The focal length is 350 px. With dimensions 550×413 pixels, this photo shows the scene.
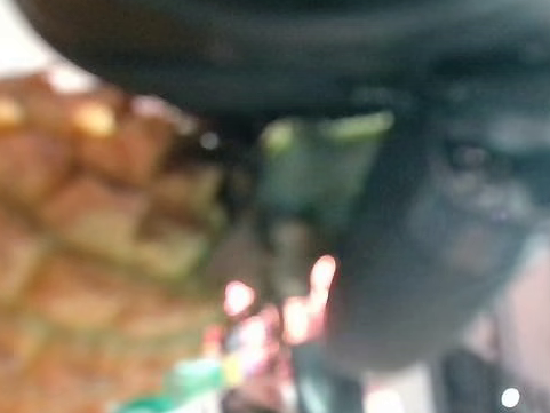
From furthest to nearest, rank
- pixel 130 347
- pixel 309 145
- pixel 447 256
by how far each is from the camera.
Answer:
1. pixel 130 347
2. pixel 309 145
3. pixel 447 256

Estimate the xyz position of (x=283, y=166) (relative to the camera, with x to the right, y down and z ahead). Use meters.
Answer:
(0.002, -0.009, 0.082)

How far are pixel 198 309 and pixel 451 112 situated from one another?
0.09 m

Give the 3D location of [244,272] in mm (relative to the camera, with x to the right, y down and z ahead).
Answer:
(-8, 18, 94)

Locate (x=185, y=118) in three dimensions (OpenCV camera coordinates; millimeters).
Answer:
(-19, -19, 82)

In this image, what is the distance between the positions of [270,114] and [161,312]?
68 mm

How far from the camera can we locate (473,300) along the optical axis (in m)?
0.06

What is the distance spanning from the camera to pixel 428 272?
59mm

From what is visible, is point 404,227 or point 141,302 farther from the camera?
point 141,302

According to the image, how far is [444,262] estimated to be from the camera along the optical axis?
56mm

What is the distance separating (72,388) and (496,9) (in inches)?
5.31

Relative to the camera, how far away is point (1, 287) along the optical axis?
0.10m

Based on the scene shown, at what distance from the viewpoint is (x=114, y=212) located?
0.326 ft

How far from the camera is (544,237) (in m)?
0.05

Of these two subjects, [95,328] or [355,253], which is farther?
[95,328]

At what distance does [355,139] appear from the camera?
7.5 cm

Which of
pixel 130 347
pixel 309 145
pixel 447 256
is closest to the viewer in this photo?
pixel 447 256

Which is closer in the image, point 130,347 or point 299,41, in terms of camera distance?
point 299,41

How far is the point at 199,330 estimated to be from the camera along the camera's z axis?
0.11 metres

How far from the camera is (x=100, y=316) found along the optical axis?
101 mm

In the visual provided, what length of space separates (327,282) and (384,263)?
0.067 ft

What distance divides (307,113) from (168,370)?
95 mm
